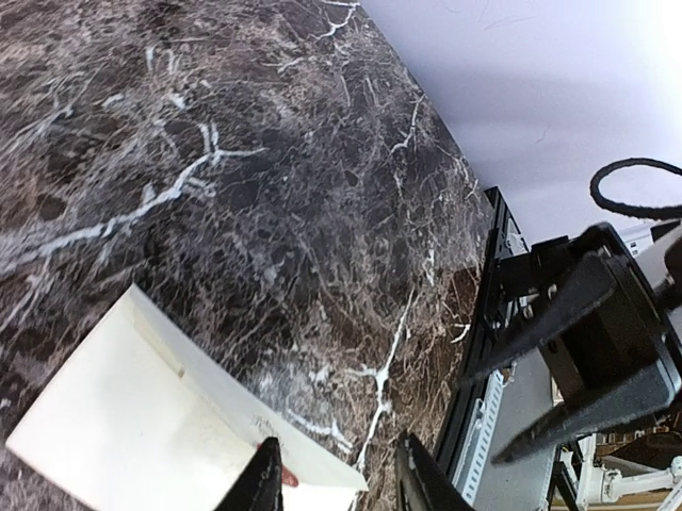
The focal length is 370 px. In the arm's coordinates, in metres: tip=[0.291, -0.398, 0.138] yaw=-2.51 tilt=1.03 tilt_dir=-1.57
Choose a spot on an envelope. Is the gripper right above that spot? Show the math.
Envelope: pixel (141, 425)
Where the gripper would land: (183, 413)
Offset right in the image ~ -0.024 m
Offset up in the image ~ -0.007 m
Image right, in the arm's axes = (cos(yaw), sin(yaw)) = (cos(-2.51), sin(-2.51)) = (-0.807, -0.590)
Image up, in the arm's axes = (-sin(yaw), cos(yaw)) = (0.590, -0.807)
Move = offset right * image right + offset up * image up = -0.024 * (-0.807, -0.590) + (-0.007) * (0.590, -0.807) = (0.015, 0.020) m
Goal = tip + move = (0.291, -0.398) + (0.015, 0.020) = (0.306, -0.378) m
Distance to move = sqrt(0.015**2 + 0.020**2) = 0.025 m
Lined up (within 0.02 m)? 0.025 >= 0.02, so no
